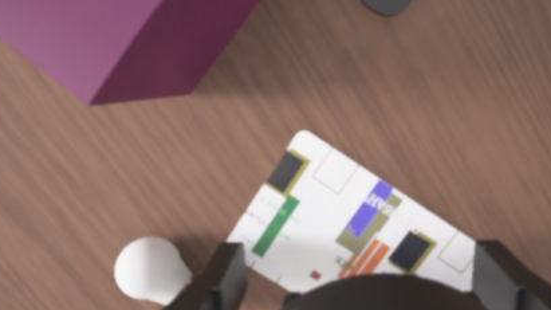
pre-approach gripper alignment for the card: 0.5 centimeters left, then 1.1 centimeters up
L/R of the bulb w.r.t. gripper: Left
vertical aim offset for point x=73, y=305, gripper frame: 2.2 centimeters down
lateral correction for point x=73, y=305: Left
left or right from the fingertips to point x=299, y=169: Left
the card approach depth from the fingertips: 0.8 centimeters
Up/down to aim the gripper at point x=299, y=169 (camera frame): Up
